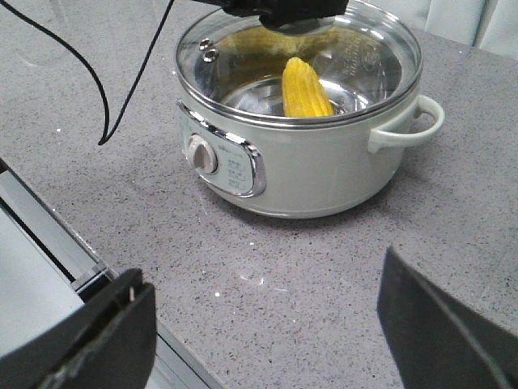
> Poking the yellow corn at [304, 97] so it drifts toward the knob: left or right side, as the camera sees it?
Right.
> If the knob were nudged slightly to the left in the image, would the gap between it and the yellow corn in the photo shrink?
No.
